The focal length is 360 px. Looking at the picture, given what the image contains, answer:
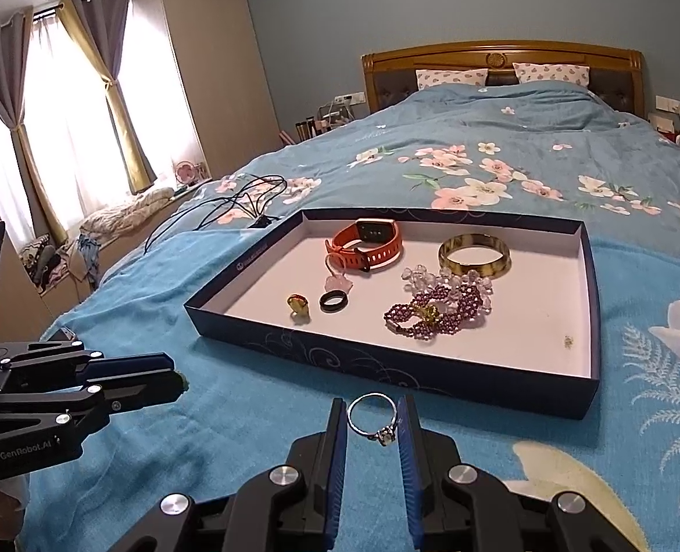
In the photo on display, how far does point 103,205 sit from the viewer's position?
2129 millimetres

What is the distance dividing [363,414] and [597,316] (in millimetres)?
147

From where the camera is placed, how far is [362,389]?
201 millimetres

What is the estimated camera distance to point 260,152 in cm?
279.6

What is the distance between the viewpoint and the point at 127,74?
1950 millimetres

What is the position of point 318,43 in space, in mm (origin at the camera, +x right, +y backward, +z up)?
(-195, -2289, 1769)

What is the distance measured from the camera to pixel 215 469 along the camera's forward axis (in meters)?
0.173

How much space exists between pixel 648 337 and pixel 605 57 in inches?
84.16

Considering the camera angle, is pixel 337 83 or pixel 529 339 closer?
pixel 529 339

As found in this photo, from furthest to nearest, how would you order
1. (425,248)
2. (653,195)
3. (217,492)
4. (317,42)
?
(317,42), (653,195), (425,248), (217,492)

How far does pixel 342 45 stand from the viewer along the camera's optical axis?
221.2 centimetres

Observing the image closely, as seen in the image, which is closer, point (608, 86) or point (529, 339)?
point (529, 339)

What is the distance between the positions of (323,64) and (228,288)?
2625mm

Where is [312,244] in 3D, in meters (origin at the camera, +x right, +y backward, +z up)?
(-0.030, -0.390, 0.035)

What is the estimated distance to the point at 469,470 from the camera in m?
0.072

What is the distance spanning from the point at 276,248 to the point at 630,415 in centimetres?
34.2

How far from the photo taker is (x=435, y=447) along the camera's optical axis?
86 mm
